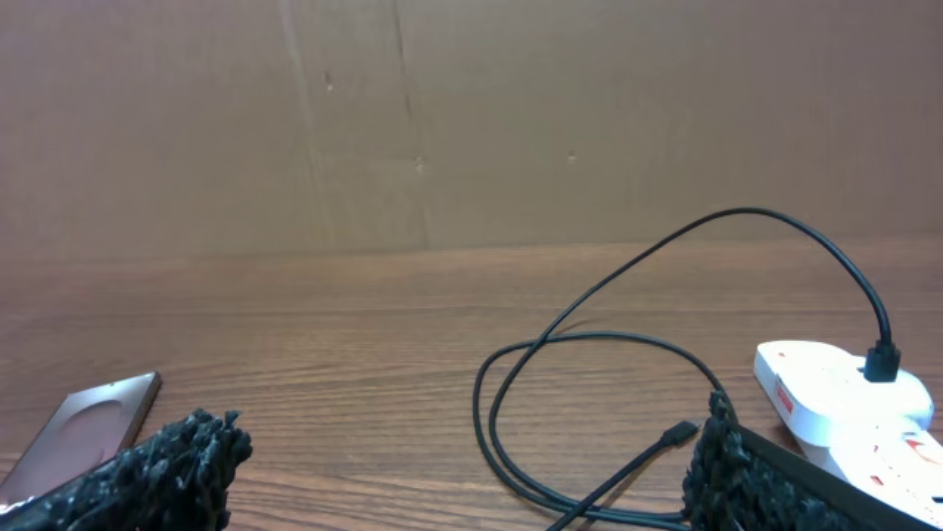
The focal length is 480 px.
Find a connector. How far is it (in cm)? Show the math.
Pixel: (881, 362)
Edges: (880, 381), (884, 342)
Size in pixels = sqrt((884 - 880)**2 + (381 - 342)**2) = 39 px
Physical size ~ 2.2 cm
Distance = focal length * physical size / size in pixels = 480 * 2.2 / 39 = 27.1 cm
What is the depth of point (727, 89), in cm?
52.7
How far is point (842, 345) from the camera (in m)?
0.39
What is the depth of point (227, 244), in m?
0.71
